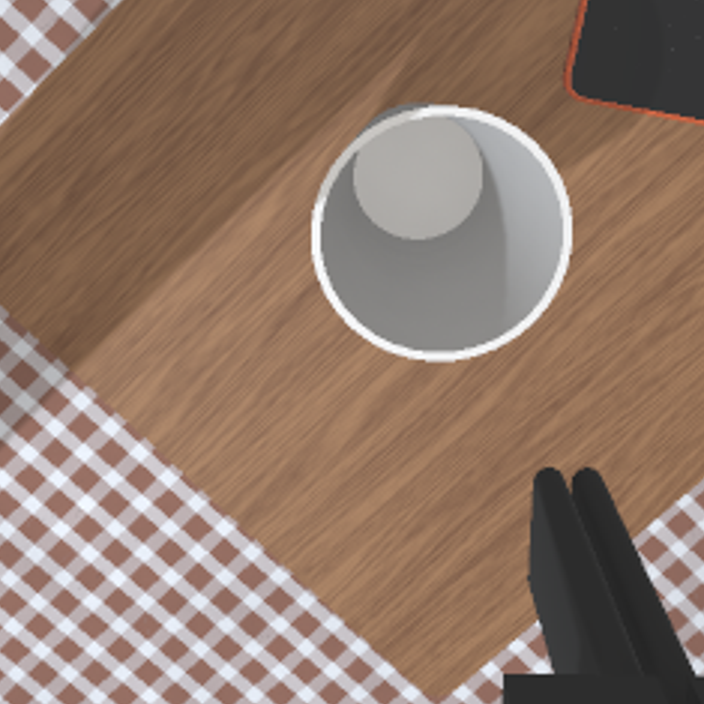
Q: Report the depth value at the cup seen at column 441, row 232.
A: approximately 495 mm
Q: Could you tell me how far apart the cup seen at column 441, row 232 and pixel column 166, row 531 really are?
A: approximately 185 mm
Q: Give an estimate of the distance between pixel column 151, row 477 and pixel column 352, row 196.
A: approximately 160 mm
